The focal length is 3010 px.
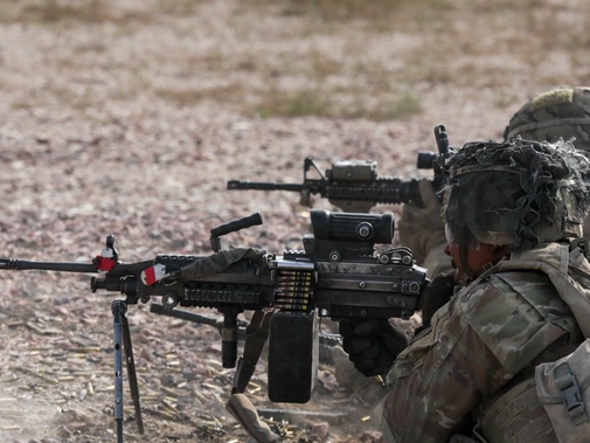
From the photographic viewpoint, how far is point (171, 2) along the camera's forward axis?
3304cm

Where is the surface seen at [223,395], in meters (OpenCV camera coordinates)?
(-0.28, 0.67, 11.61)

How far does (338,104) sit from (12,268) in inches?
542

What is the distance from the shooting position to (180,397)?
11.5 metres

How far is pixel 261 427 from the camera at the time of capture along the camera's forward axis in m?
10.2

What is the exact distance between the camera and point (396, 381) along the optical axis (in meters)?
9.05

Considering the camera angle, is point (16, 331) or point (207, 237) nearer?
point (16, 331)

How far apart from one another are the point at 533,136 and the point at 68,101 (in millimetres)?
12335

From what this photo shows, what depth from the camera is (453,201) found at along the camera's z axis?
8773mm

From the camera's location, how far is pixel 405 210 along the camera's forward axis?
12.9m

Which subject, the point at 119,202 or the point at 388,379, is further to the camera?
the point at 119,202

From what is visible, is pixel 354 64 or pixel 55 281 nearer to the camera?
pixel 55 281

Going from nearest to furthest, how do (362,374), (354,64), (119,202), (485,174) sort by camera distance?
(485,174), (362,374), (119,202), (354,64)

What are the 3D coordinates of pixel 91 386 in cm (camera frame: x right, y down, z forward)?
(-78, 63, 1147)

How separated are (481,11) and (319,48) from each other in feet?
14.8

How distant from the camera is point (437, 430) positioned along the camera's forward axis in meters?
8.82

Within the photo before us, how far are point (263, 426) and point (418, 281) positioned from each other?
1076 millimetres

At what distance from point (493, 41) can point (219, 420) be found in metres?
18.5

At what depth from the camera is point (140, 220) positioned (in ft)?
52.8

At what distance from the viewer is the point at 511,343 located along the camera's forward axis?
8308mm

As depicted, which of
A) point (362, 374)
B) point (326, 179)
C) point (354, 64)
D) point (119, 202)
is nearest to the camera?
point (362, 374)

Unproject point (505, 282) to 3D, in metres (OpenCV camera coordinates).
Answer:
(0.59, 0.17, 8.46)

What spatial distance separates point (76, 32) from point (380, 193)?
673 inches
